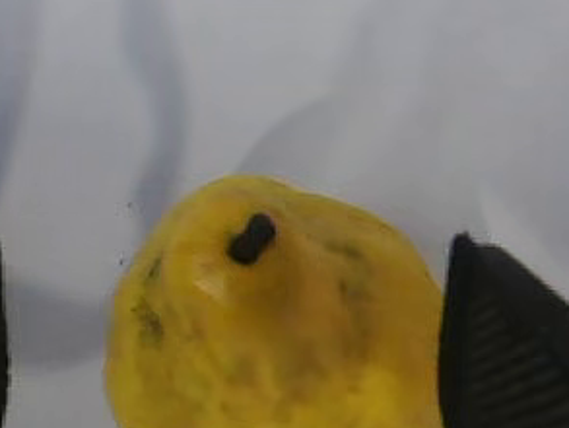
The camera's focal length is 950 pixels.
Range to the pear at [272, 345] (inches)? I'd estimate 6.4 inches.
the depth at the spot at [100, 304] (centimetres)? Approximately 26.5 centimetres.
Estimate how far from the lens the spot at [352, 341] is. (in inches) Estimated at 6.9 inches.
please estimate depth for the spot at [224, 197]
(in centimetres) 16.5 centimetres or so.
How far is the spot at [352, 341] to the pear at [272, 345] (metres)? About 0.018 metres apart.
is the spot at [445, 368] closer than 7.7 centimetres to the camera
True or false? false
